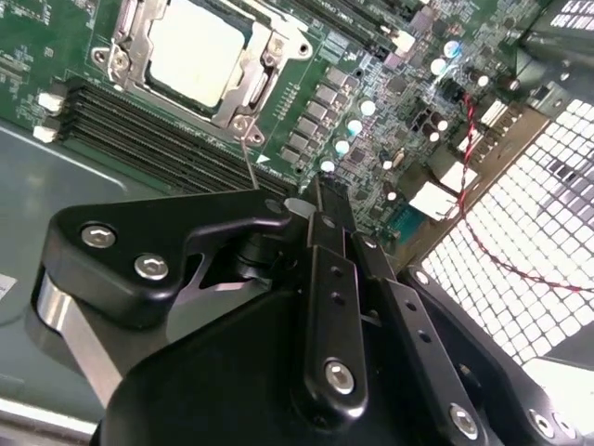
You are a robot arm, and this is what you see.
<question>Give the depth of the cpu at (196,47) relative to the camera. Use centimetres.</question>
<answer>18.4 centimeters.</answer>
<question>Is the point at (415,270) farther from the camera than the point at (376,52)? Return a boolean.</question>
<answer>False</answer>
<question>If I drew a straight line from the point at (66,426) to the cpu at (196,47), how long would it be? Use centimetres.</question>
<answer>16.9 centimeters.</answer>
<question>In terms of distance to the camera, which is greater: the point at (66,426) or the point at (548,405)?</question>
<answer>The point at (66,426).</answer>
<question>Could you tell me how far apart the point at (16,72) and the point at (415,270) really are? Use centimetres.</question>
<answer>23.2 centimeters.</answer>
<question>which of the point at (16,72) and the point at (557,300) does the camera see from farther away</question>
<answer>The point at (16,72).</answer>
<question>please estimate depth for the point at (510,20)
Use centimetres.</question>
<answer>18.2 centimeters.</answer>
